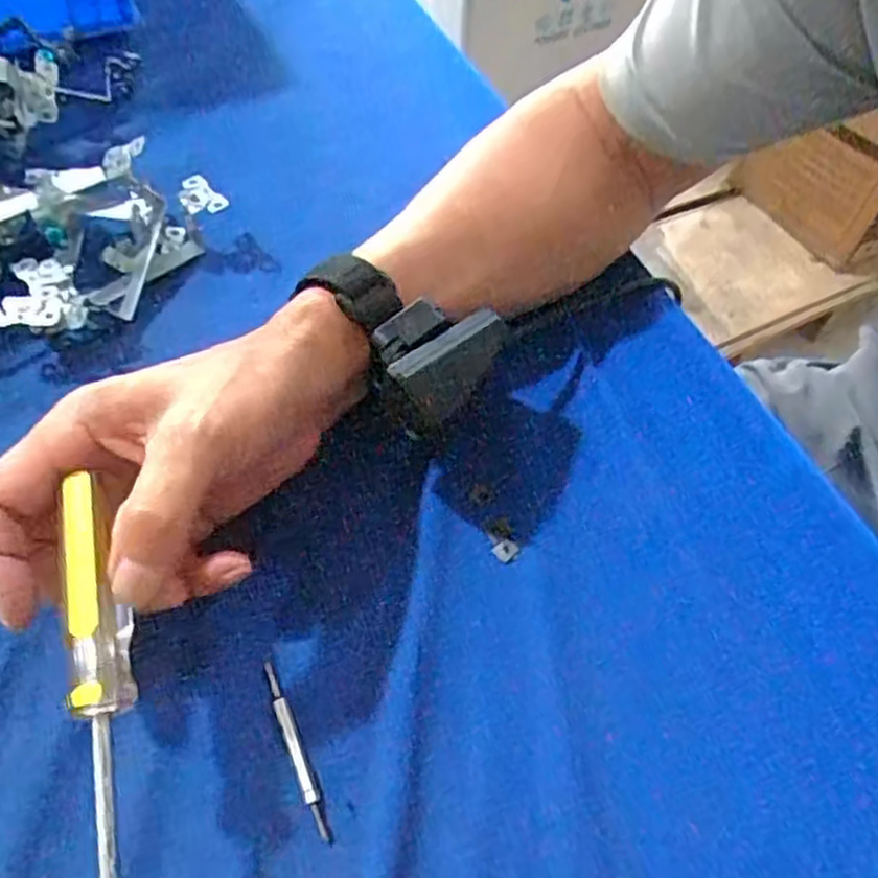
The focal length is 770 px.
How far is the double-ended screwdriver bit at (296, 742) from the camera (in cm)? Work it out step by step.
Endpoints: (264, 661), (330, 843)
Physical span: about 7.3 cm
Apparent span = sqrt((330 - 264)^2 + (843 - 661)^2) = 194 px
Distance = focal length * physical span / apparent span = 770 * 7.3 / 194 = 29.0 cm
